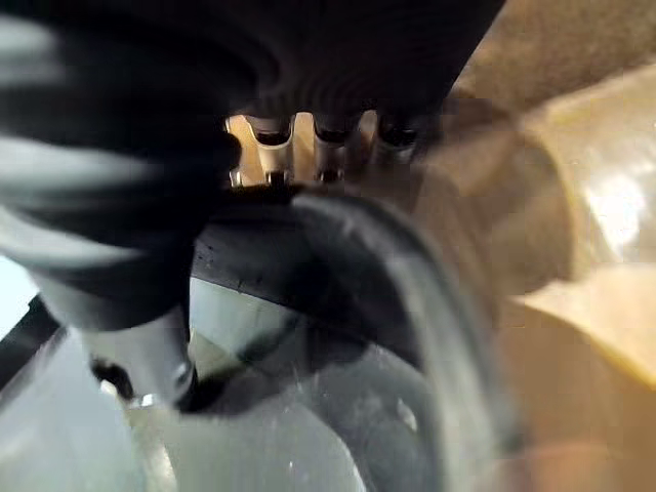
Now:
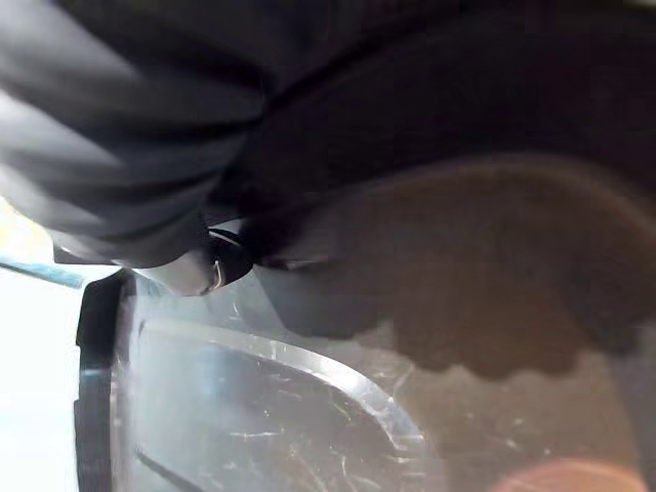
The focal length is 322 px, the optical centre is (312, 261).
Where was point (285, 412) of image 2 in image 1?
out of view
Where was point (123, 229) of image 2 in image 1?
on the gripper
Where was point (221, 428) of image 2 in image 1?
out of view
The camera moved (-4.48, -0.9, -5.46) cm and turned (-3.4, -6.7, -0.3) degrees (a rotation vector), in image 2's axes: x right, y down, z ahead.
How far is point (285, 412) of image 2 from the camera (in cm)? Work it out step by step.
Match in image 1: out of view, so can't triangulate
Depth ≈ 12.3 cm
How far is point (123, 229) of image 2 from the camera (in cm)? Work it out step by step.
Match in image 1: it moves with the camera, so can't triangulate
Depth ≈ 6.9 cm
